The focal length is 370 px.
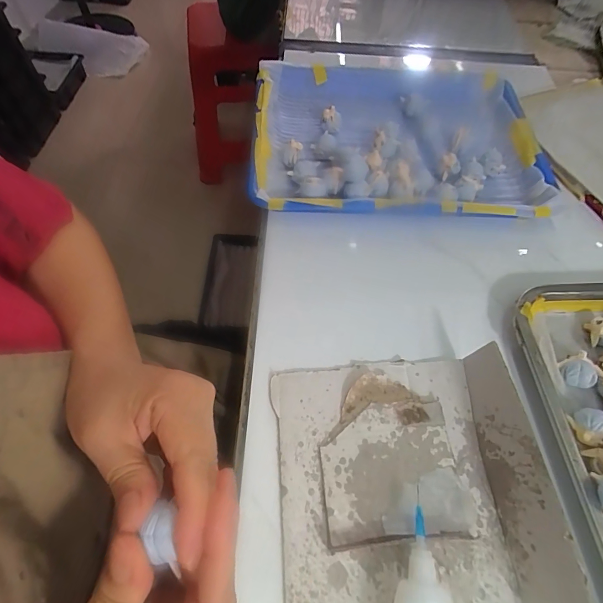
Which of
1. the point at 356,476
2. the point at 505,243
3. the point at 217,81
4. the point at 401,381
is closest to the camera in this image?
the point at 356,476

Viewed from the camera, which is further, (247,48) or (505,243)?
(247,48)

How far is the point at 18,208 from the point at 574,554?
1.392ft

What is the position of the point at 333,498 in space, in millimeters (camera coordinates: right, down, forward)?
(23, 142, 268)

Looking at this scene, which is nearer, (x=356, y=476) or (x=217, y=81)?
(x=356, y=476)

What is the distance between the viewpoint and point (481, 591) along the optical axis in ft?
0.809

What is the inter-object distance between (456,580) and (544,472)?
0.093 metres

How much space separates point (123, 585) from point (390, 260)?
0.347 meters

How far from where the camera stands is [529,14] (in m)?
0.804

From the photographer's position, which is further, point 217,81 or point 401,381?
point 217,81

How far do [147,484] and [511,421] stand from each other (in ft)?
0.785

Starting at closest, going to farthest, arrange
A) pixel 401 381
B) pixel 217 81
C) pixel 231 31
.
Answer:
pixel 401 381 → pixel 231 31 → pixel 217 81

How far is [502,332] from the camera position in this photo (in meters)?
0.335

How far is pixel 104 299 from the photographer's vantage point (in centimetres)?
28.9

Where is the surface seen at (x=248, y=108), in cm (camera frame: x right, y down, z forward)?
(-20.5, -74.2, 143.3)

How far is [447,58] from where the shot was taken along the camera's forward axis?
60.0 cm

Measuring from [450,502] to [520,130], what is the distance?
1.372 ft

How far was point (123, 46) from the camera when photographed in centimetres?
184.9

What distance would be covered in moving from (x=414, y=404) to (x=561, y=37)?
29.29 inches

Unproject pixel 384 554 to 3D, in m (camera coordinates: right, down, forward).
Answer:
(0.057, 0.173, 0.255)

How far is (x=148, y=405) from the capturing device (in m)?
0.191

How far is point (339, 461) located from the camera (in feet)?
0.918

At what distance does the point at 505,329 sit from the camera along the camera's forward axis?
33.5cm
